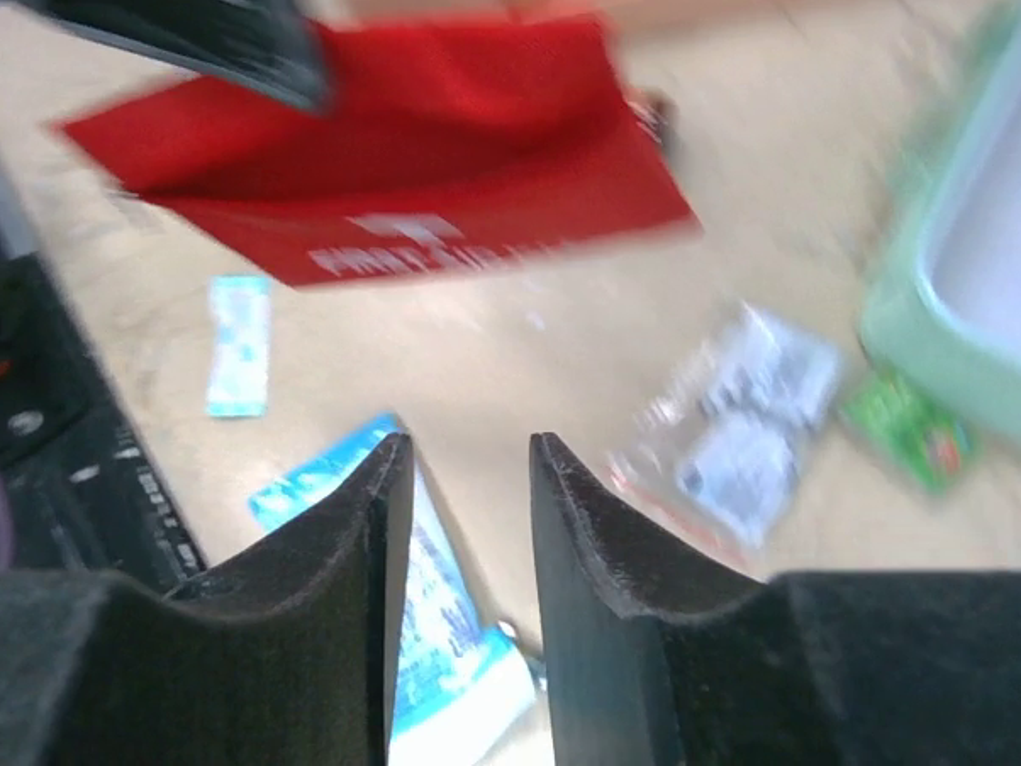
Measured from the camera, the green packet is 34.9cm away.
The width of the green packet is 3.3cm.
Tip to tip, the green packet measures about 5.7cm.
